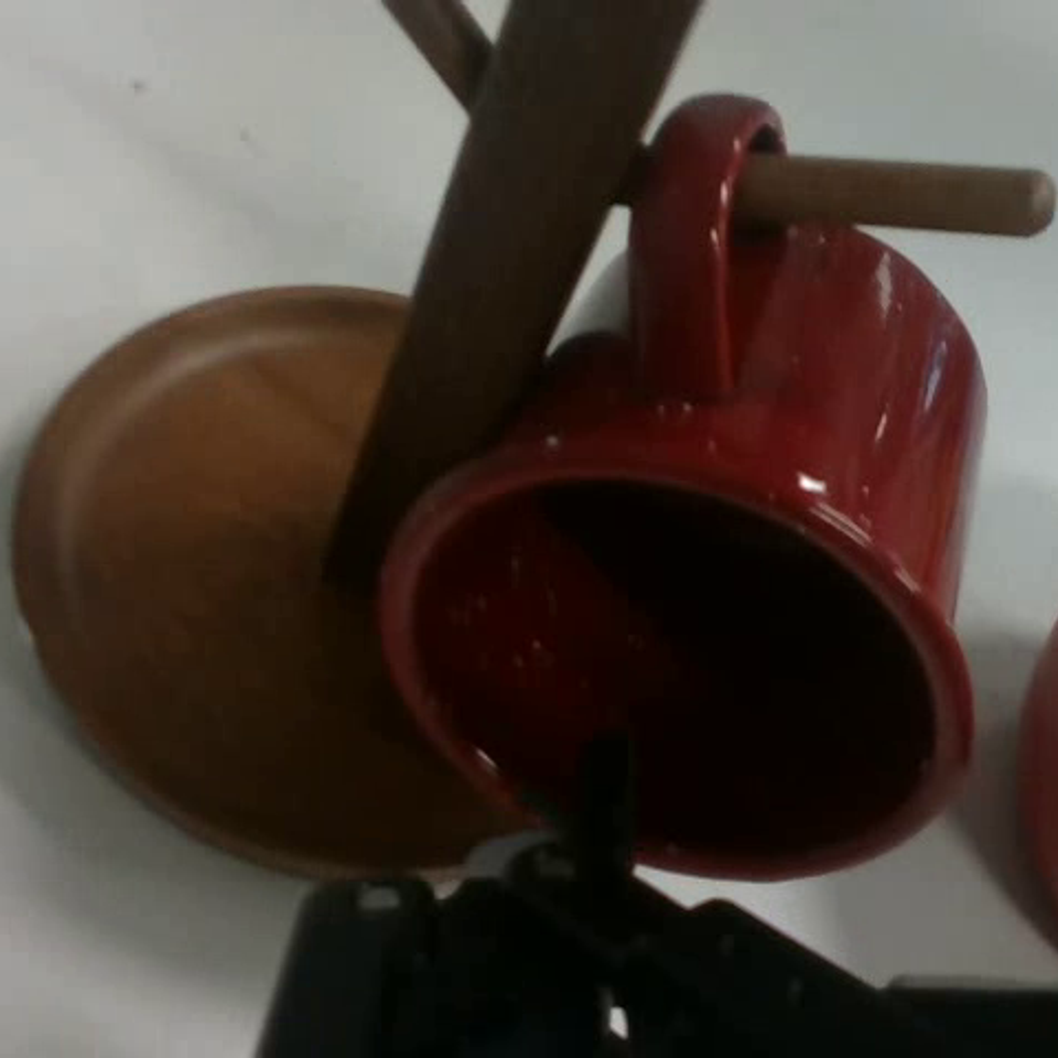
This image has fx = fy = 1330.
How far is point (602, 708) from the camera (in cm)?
26.5
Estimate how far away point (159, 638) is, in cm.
27.5
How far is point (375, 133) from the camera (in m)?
0.405
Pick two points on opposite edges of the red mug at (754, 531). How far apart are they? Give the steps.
Actual size: about 8.3 cm
Opposite edges: (537, 390), (966, 670)
Size in the image = sqrt((966 - 537)^2 + (670 - 390)^2) = 512 px
